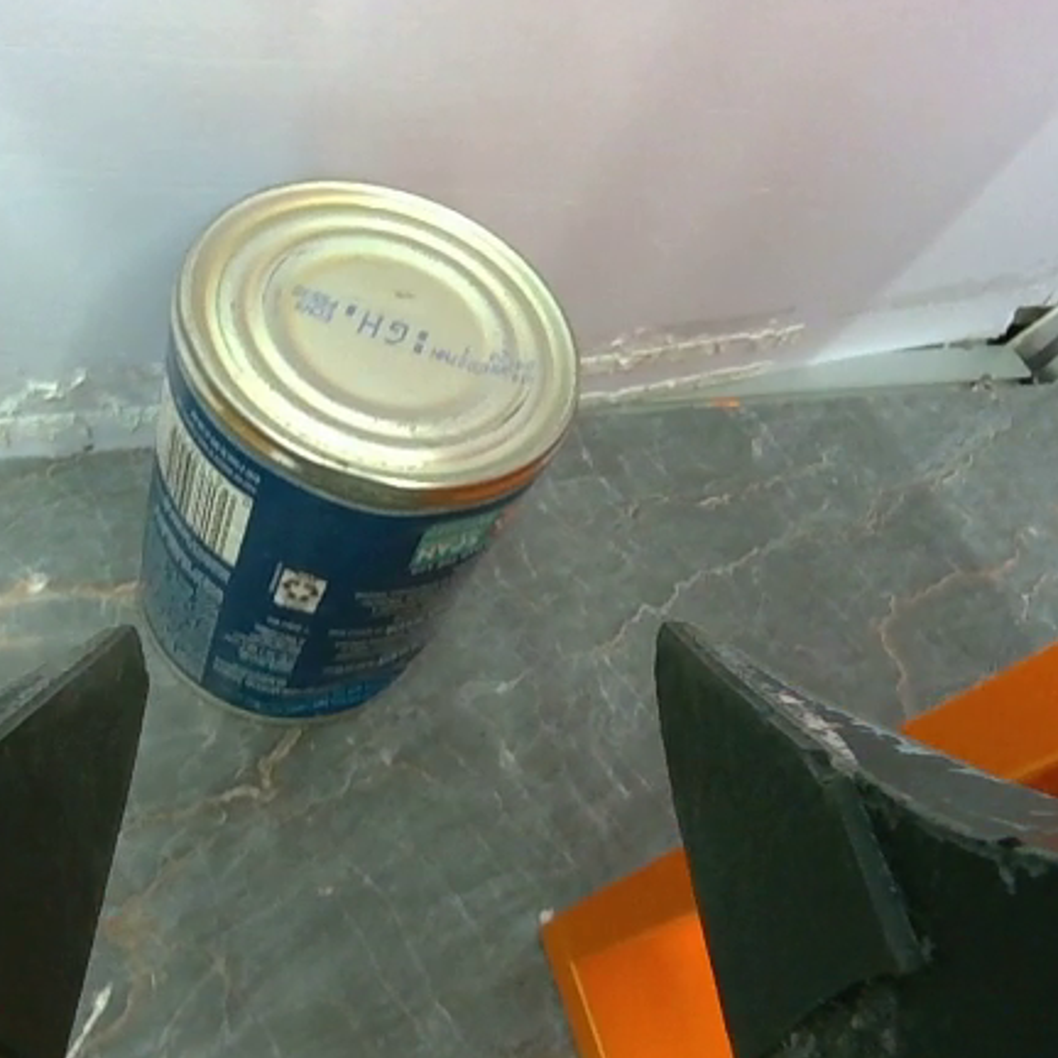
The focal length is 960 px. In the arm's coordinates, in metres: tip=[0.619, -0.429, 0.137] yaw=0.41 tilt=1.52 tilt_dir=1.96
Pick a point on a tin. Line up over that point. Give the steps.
Tin: pixel (373, 383)
Spot straight below the gripper: (270, 860)
Gap right in the image ≈ -0.004 m
Gap up in the image ≈ 0.056 m
Image right, in the arm's axes = (cos(yaw), sin(yaw)) = (cos(0.41), sin(0.41)) = (0.917, 0.399)
Image up, in the arm's axes = (-sin(yaw), cos(yaw)) = (-0.399, 0.917)
Move = gap right × image right + gap up × image up = -0.004 × (0.917, 0.399) + 0.056 × (-0.399, 0.917) = (-0.026, 0.050) m
Goal = tip + move = (0.619, -0.429) + (-0.026, 0.050) = (0.593, -0.379) m
Distance to move = √((-0.026)² + 0.050²) = 0.056 m
Lined up already (within 0.02 m)? 0.056 ≥ 0.02, so no
